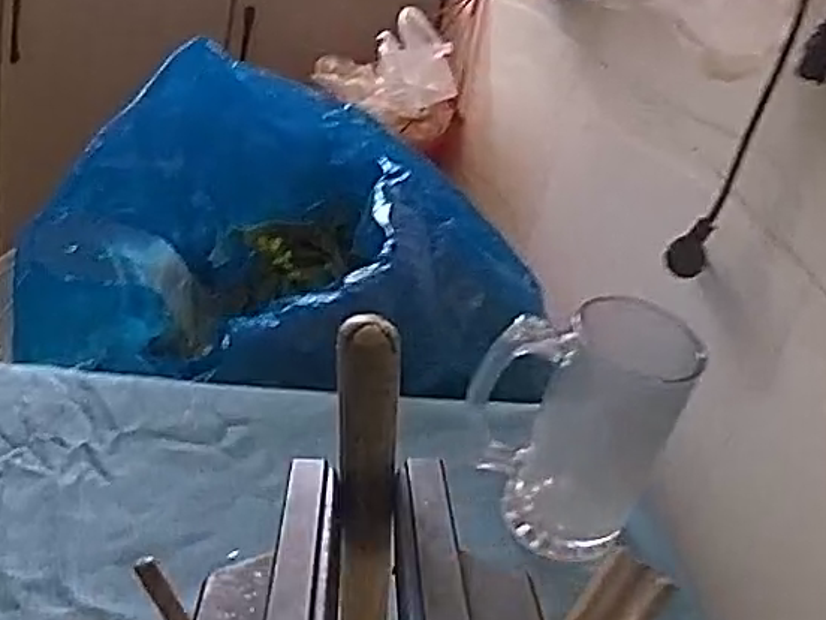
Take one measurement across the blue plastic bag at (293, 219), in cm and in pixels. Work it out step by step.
Physical span ≈ 40.7 cm
Endpoints: (55, 196), (504, 240)
Span in the image = sqrt((504 - 55)^2 + (240 - 196)^2) = 451 px
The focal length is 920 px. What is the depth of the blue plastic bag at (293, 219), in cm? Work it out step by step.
Distance from the camera = focal length * physical span / span in the image = 920 * 40.7 / 451 = 83.0 cm
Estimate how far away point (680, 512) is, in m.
0.742
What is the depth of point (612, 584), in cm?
28.0
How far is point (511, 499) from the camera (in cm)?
56.3
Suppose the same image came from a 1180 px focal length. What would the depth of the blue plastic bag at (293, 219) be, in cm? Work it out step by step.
Distance from the camera = focal length * physical span / span in the image = 1180 * 40.7 / 451 = 106.5 cm
